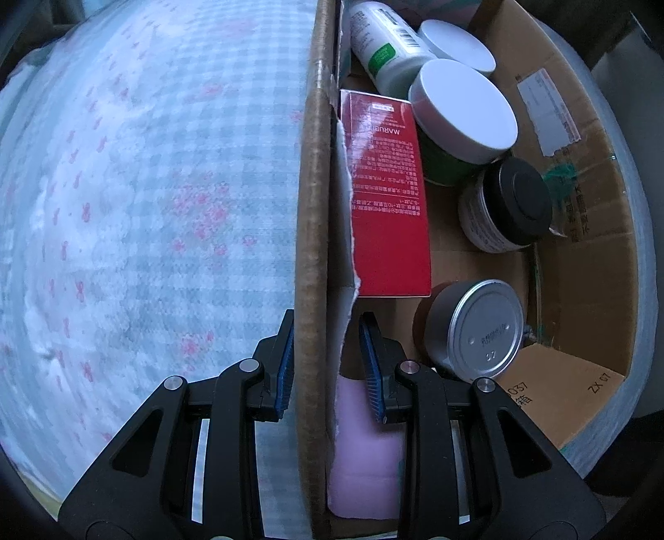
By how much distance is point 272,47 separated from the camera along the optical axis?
0.157 metres

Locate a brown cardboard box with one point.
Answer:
(311,208)

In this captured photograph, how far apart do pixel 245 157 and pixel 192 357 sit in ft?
0.404

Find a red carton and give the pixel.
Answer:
[388, 200]

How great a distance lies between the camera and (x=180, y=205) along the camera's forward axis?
134 millimetres

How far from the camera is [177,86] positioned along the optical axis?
0.143 metres

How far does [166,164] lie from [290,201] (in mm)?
92

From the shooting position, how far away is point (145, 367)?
11.8 centimetres

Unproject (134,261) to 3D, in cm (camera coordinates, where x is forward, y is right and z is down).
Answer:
(12.6, -12.5, 0.1)

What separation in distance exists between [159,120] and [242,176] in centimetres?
9.4

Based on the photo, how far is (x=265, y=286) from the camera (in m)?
0.135

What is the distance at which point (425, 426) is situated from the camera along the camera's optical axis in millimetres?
54

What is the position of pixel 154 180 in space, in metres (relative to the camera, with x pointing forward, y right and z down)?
(0.134, -0.119, -0.053)

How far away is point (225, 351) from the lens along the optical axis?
12.7 centimetres

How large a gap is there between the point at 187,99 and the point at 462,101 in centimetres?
19.6

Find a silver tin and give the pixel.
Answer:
(477,328)

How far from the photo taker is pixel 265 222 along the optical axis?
13.9 centimetres
